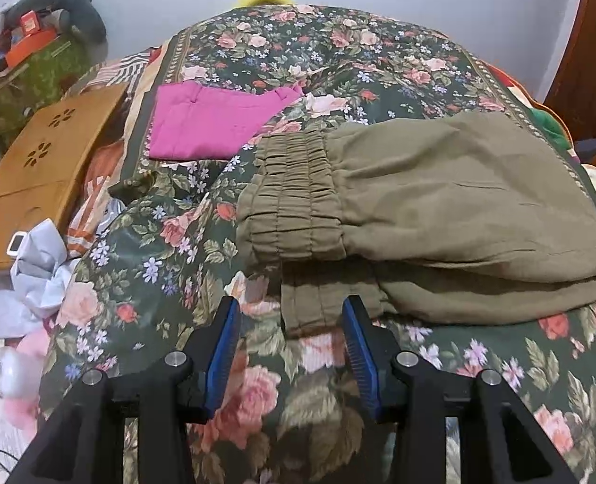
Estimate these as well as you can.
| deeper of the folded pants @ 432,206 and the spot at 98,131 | The spot at 98,131 |
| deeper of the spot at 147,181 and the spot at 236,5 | The spot at 236,5 |
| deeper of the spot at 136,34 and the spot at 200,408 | The spot at 136,34 |
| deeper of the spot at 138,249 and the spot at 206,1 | The spot at 206,1 |
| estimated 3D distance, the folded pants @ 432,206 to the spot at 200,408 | 0.133 m |
